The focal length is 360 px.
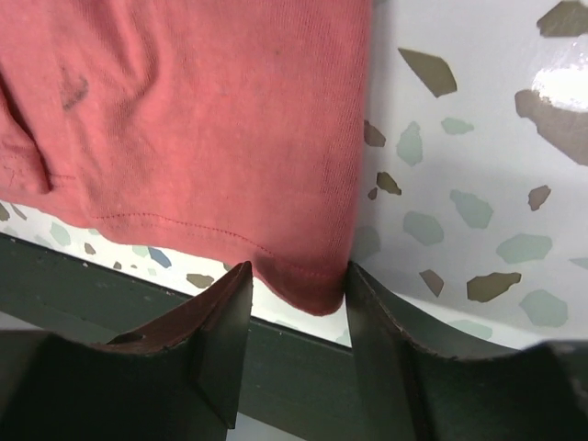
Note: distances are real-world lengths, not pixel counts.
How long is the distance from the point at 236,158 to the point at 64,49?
68mm

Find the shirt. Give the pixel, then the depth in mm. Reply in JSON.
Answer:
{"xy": [203, 120], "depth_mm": 125}

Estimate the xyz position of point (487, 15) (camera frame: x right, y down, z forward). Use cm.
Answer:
(4.4, -5.0, 8.5)

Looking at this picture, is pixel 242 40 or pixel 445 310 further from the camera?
pixel 445 310

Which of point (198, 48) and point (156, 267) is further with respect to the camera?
point (156, 267)

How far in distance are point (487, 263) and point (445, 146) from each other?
0.05 meters

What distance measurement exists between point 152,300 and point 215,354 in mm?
158

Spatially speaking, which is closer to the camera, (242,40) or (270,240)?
(242,40)

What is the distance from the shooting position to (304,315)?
0.588 feet

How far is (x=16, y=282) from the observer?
0.28 meters

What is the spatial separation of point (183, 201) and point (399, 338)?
110 millimetres

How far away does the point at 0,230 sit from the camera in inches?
9.87

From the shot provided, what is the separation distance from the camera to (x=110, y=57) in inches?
4.63

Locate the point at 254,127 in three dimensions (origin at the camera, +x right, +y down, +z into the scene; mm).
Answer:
(-15, -32, 118)

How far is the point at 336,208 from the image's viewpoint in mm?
121

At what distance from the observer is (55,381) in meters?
0.04

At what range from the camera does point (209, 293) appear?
0.11m

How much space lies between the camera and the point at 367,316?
96 mm
